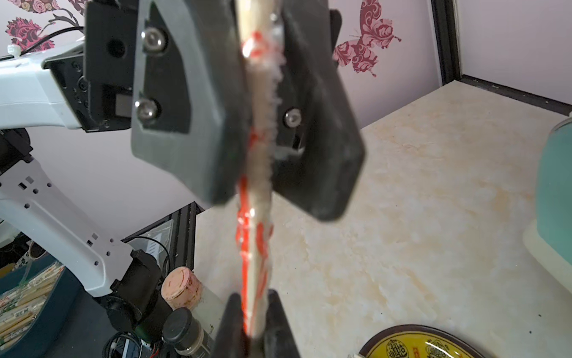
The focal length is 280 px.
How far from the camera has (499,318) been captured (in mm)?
352

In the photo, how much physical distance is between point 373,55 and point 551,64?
310 mm

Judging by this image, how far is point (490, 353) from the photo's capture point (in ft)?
1.10

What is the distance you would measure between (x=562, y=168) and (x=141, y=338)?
21.91 inches

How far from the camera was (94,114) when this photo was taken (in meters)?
0.10

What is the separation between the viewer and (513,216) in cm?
42.4

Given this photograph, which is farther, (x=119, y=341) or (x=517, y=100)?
(x=517, y=100)

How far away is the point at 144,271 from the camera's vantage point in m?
0.42

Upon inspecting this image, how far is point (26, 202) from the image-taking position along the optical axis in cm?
30.5

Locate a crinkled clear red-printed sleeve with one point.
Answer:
[254, 251]

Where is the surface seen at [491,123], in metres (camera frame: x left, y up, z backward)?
(-0.375, 0.100, -0.564)

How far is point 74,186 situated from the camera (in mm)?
654

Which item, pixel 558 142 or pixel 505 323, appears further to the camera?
pixel 505 323

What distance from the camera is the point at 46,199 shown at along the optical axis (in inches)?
12.77

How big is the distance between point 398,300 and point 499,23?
54.1 cm

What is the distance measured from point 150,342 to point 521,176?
61.1 cm

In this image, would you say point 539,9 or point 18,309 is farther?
point 18,309

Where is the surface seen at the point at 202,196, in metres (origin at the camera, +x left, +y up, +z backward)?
(0.015, -0.003, -0.048)
